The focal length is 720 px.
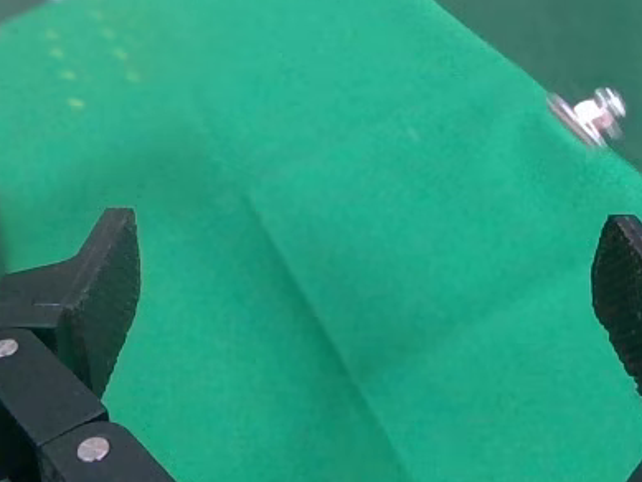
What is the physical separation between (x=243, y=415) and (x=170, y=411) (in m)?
0.070

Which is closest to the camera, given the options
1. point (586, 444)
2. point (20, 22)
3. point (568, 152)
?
point (586, 444)

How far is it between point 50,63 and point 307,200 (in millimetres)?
527

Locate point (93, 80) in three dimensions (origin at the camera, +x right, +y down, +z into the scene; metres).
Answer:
(-0.317, -0.224, 0.990)

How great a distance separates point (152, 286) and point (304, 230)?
16.7 centimetres

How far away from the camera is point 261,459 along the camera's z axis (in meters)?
0.609

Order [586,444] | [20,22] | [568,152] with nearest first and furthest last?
[586,444], [568,152], [20,22]

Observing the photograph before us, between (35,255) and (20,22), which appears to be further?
(20,22)

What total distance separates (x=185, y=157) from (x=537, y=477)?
51.8 centimetres

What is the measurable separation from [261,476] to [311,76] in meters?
0.479

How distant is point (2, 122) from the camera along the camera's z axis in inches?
38.84

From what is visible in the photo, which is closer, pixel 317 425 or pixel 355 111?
pixel 317 425

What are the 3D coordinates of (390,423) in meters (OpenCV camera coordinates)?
(0.056, 0.148, 0.596)

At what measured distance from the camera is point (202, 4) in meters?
1.032

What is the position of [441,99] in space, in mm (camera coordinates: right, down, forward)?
(134, -157, 791)

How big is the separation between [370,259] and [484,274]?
0.109m

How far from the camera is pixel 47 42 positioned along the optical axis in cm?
108.0

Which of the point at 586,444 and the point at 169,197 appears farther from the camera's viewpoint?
the point at 169,197

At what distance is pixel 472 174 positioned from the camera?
0.722 meters

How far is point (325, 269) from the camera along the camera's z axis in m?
0.701

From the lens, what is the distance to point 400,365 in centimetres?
62.3

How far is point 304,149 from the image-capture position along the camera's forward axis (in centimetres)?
80.4

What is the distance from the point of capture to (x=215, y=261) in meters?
0.742
